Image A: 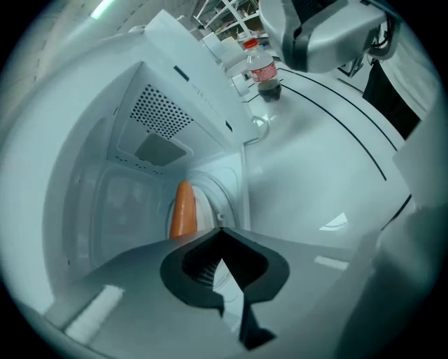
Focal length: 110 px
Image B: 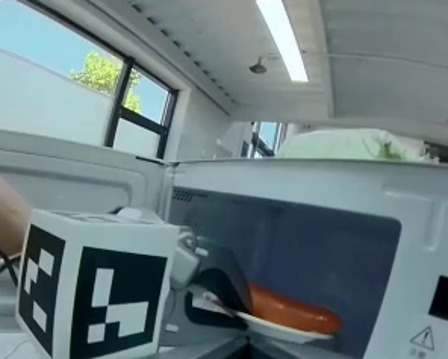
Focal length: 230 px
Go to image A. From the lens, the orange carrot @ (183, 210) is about 150 millimetres away.
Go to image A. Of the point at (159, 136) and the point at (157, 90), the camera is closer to the point at (157, 90).
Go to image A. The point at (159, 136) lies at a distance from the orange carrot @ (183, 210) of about 116 millimetres.
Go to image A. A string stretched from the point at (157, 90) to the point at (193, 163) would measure 156 millimetres.
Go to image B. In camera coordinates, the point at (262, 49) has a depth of 2505 millimetres.
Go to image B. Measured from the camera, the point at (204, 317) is 174 millimetres away.
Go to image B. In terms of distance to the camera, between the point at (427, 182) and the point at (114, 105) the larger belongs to the point at (114, 105).
